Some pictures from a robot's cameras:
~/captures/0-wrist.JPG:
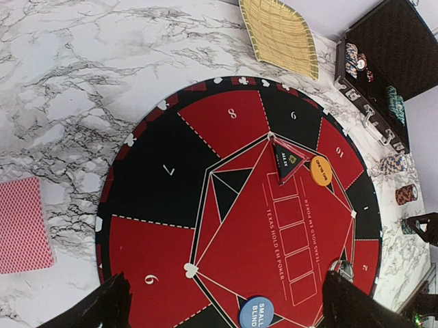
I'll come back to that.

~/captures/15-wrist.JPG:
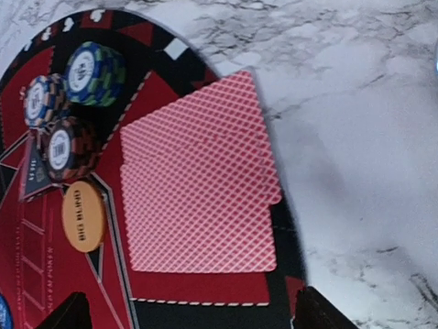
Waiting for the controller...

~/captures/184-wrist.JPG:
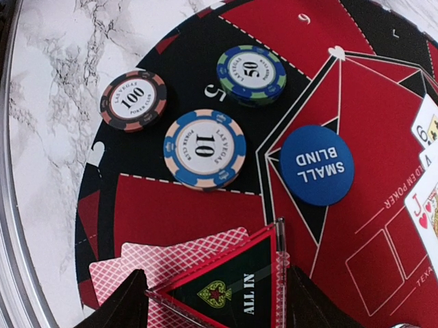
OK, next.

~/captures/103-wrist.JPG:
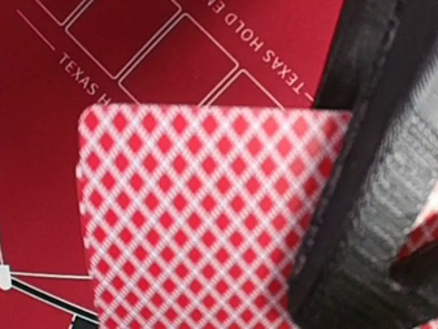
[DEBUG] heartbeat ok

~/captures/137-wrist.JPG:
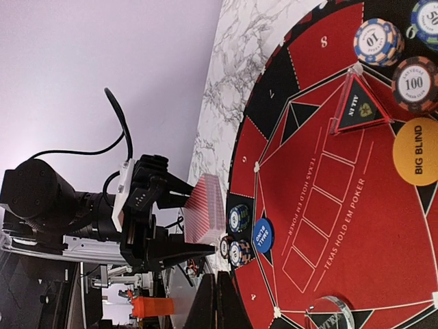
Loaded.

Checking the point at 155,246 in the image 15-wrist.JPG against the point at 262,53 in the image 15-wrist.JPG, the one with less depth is the point at 262,53 in the image 15-wrist.JPG.
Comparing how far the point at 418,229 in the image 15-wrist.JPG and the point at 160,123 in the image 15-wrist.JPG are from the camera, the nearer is the point at 418,229 in the image 15-wrist.JPG.
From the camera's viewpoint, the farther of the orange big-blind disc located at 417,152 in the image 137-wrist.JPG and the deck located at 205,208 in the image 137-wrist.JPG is the deck.
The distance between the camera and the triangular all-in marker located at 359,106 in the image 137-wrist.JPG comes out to one hundred seventy-seven millimetres.
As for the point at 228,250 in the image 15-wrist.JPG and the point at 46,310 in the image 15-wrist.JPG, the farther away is the point at 46,310 in the image 15-wrist.JPG.
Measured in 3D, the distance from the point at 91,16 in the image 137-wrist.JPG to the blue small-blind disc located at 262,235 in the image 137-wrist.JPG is seven hundred seven millimetres.
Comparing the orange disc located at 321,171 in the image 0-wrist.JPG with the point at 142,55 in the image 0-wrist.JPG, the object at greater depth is the orange disc located at 321,171 in the image 0-wrist.JPG.
